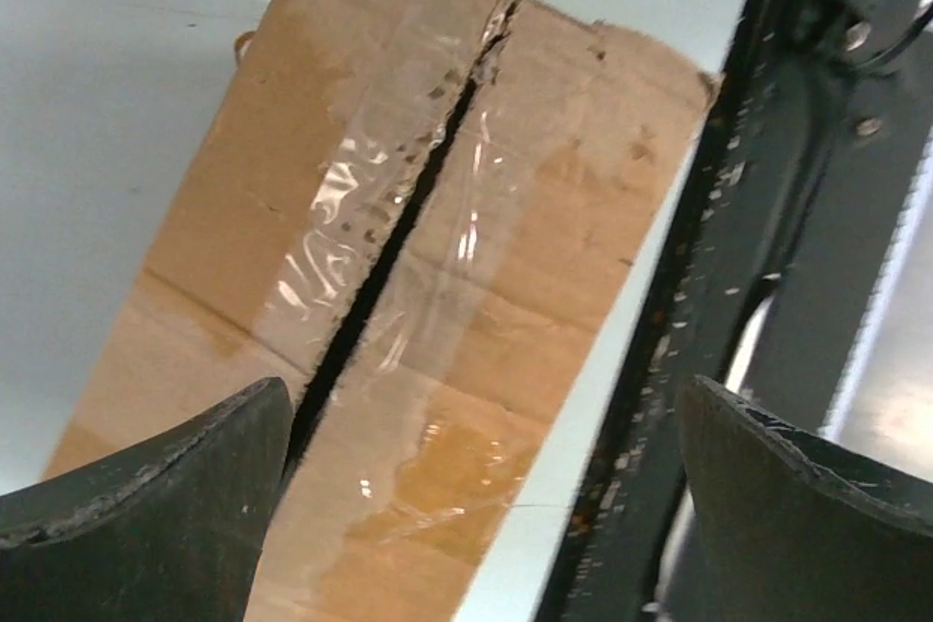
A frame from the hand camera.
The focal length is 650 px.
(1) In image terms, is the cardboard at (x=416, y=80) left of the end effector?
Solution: Yes
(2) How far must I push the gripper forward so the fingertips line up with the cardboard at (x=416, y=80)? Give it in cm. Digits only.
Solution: 8.5
